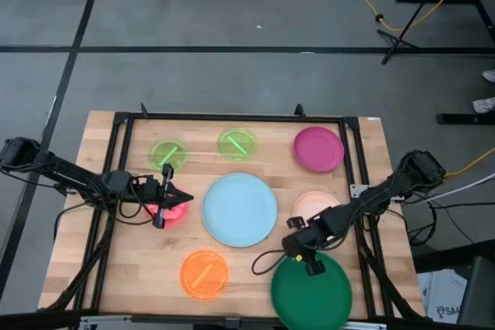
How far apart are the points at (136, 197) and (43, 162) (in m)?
0.243
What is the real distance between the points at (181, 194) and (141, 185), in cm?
11.8
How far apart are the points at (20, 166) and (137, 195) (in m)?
0.290
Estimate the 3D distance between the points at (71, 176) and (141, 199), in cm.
19.2
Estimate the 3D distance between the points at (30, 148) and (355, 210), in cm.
84.8
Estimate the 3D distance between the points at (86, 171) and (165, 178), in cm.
21.3
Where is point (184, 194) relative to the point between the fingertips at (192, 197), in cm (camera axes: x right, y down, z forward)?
-2.3, -0.8, -0.5
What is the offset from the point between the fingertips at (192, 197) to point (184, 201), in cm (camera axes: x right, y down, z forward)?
-2.4, 1.1, 0.1
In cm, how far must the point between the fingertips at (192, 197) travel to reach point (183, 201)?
2.8
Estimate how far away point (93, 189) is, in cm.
81.1
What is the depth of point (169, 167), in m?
0.834
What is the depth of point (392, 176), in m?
0.669
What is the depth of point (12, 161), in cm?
73.1
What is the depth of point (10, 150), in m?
0.734
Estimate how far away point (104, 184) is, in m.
0.825
